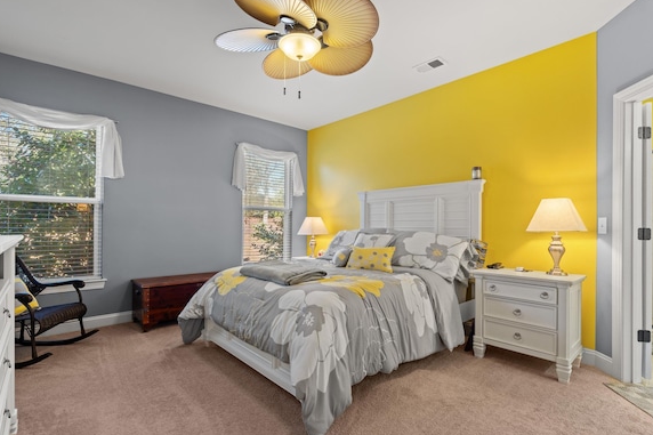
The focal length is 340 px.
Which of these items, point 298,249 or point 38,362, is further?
point 298,249

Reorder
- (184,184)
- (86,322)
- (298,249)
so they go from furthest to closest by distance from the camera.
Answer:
1. (298,249)
2. (184,184)
3. (86,322)

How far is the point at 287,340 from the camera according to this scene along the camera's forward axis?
199cm

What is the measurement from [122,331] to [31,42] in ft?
9.06

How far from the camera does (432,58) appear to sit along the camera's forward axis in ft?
10.6

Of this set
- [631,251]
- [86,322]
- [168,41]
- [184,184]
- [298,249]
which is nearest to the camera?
[631,251]

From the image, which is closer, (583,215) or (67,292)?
(583,215)

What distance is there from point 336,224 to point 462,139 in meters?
2.14

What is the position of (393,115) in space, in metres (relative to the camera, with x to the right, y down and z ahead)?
(0.84, -1.27, 4.33)

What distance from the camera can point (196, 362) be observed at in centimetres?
273

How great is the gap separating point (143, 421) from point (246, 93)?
3.39 meters

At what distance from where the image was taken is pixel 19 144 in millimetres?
3279

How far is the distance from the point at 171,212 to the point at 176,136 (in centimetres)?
93

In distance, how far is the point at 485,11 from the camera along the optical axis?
2530mm

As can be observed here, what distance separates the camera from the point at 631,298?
239cm

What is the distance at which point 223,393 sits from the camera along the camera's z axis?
223 cm

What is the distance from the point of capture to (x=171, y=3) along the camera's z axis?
8.20ft

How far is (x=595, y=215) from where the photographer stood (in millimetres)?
2686

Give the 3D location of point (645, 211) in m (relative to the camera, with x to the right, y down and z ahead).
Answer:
(2.23, -0.04, 2.36)

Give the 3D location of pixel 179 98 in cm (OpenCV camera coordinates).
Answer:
(-179, -144, 422)

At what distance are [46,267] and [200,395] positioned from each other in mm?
2378

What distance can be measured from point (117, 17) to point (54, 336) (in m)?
2.97

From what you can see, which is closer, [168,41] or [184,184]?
[168,41]
